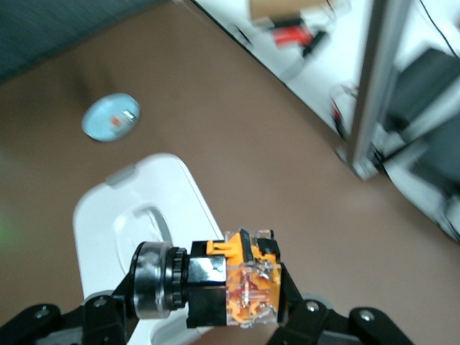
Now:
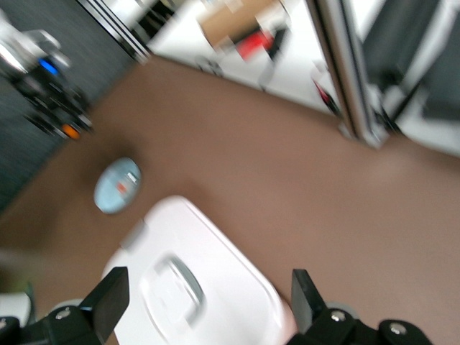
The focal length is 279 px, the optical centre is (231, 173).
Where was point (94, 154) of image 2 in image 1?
[96, 76]
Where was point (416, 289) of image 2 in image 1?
[346, 305]
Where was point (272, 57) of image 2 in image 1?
[304, 56]
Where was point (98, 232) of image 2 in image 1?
[79, 155]
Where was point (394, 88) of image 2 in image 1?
[396, 133]
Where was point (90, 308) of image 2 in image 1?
on the gripper
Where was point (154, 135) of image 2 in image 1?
[163, 82]
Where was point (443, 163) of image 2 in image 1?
[409, 214]
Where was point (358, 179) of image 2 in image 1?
[336, 199]
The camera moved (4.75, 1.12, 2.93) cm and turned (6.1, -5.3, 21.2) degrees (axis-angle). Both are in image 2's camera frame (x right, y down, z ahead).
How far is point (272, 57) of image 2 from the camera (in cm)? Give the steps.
Same point in image 1: (304, 56)
Lens distortion: small
Corrected for the turn = (304, 56) rotated by (-6.1, 5.3, -21.2) degrees = (286, 65)
Parallax in x = 286 - 272 = 14 px
Pixels from centre = 286 - 231 = 55 px
Depth = (focal length × move right - pixels from centre × move ahead) / parallax = (279 × 4.75 - 55 × 2.93) / 14 = (1325.25 - 161.15) / 14 = 1164.1 / 14 = 83.1 cm
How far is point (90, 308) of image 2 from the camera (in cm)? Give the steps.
Same point in image 1: it moves with the camera, so can't triangulate
Depth by eye ≈ 11.3 cm
